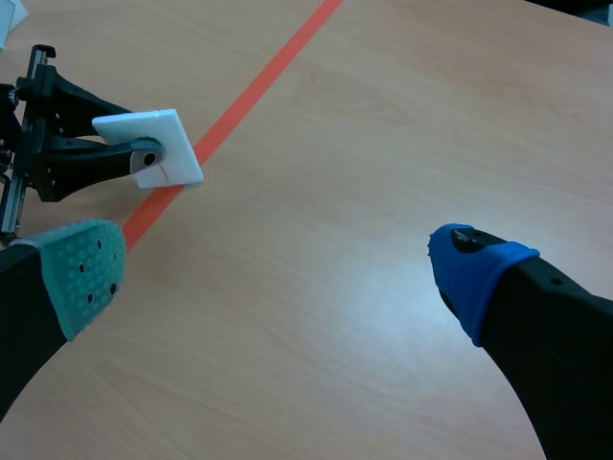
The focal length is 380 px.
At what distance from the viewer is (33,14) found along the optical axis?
1.450 ft

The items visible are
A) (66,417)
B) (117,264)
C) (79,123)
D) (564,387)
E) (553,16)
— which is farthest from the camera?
(553,16)

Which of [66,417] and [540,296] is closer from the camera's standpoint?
[540,296]

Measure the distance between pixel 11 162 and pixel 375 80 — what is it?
335 millimetres

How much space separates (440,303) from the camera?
29.3 centimetres

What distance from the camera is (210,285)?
0.29 meters

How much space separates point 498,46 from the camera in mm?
444

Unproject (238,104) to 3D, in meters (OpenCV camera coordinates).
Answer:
(-0.076, -0.126, 0.384)

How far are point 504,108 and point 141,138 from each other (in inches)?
14.06

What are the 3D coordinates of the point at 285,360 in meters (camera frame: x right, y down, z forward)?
(-0.019, 0.095, 0.269)

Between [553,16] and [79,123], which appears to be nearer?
[79,123]

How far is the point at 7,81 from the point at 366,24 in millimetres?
404

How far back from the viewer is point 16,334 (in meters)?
0.07

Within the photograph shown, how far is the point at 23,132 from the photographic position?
0.24 m

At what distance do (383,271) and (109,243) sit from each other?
0.769 ft

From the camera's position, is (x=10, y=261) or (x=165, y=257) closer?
(x=10, y=261)

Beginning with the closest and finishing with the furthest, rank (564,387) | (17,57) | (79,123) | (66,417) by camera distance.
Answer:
(564,387) → (66,417) → (79,123) → (17,57)

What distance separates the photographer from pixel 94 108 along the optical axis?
27.6 cm

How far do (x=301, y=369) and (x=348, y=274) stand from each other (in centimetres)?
8.1

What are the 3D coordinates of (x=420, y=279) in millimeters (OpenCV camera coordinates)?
(87, 41, 302)

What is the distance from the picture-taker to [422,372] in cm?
26.8

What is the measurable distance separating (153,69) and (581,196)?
45.2 cm

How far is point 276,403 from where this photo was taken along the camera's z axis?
0.26m
